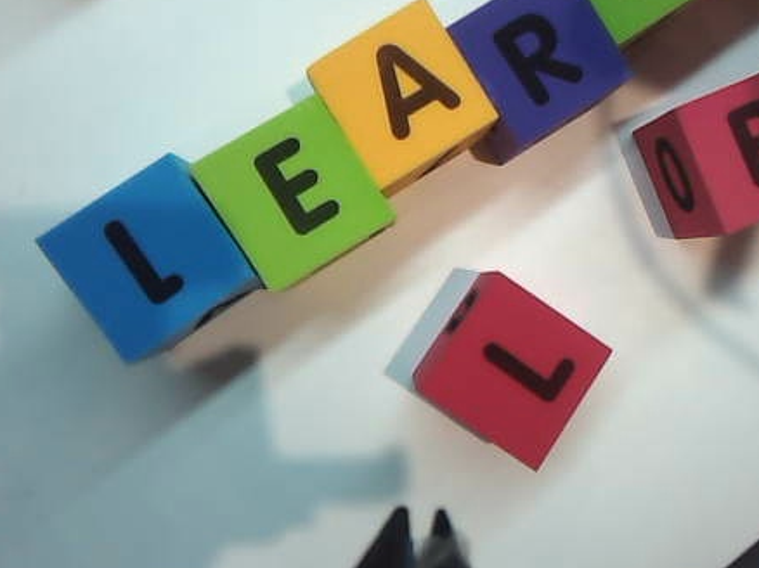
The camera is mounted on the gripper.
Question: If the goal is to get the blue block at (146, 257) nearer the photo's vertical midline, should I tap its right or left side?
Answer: Left.

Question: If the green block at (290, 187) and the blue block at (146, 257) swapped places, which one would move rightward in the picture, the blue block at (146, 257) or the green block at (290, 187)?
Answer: The blue block.

